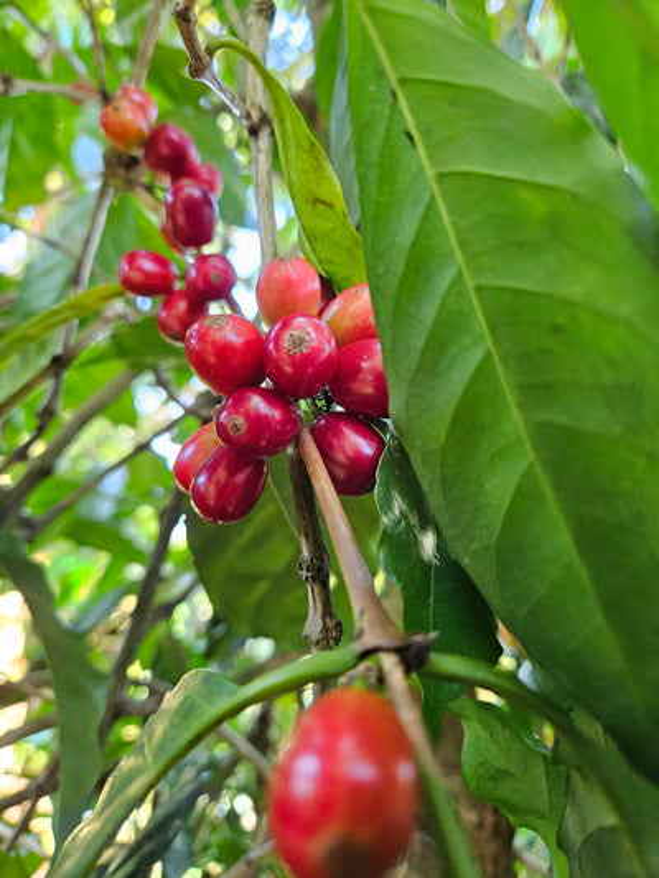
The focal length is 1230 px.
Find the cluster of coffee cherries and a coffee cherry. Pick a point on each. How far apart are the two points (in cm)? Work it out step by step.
Cluster of coffee cherries: pixel (277, 389), depth ≈ 22.7 cm
Coffee cherry: pixel (300, 354), depth ≈ 21.9 cm
Offset in the image plane ≈ 0.7 cm
Depth offset = 22.7 − 21.9 = 0.8 cm
Total distance = √(offset in the image plane² + depth offset²) = √(0.7² + 0.8²) = 1.1 cm
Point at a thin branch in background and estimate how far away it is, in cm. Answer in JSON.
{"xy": [142, 610], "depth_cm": 36.8}
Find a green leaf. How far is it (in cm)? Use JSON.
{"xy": [429, 579], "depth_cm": 21.4}
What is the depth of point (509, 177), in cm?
19.3
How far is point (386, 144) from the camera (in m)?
0.197
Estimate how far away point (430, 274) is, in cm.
19.1
